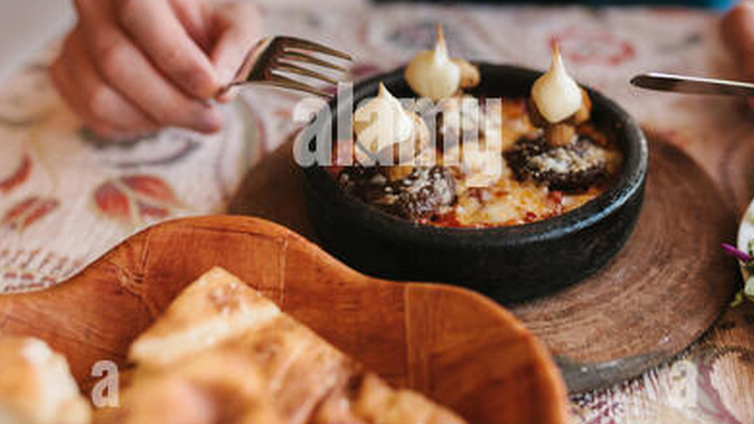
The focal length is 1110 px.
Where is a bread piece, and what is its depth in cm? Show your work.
Position in the image: (251, 369)
Opposite edges: (132, 349), (463, 423)
Apparent span = sqrt((463 - 132)**2 + (423 - 349)**2) = 339 px
True span ~ 13.5 cm
Distance = focal length * true span / apparent span = 1110 * 13.5 / 339 = 44.2 cm
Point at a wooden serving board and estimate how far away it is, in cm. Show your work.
Position in the image: (612, 297)
Opposite edges: (230, 209), (731, 293)
Apparent span = sqrt((731 - 230)**2 + (293 - 209)**2) = 508 px
True span ~ 24.7 cm
Distance = focal length * true span / apparent span = 1110 * 24.7 / 508 = 54.0 cm
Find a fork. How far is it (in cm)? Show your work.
Position in the image: (288, 62)
Opposite edges: (238, 70), (351, 58)
Apparent span = sqrt((351 - 238)**2 + (70 - 58)**2) = 114 px
True span ~ 6.3 cm
Distance = focal length * true span / apparent span = 1110 * 6.3 / 114 = 61.3 cm
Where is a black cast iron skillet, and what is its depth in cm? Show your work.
Position in the image: (490, 245)
Opposite edges: (309, 214), (641, 207)
Apparent span = sqrt((641 - 309)**2 + (214 - 207)**2) = 332 px
True span ~ 15.4 cm
Distance = focal length * true span / apparent span = 1110 * 15.4 / 332 = 51.5 cm
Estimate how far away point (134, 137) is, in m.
0.687
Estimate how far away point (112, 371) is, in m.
0.479
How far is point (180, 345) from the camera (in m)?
0.437
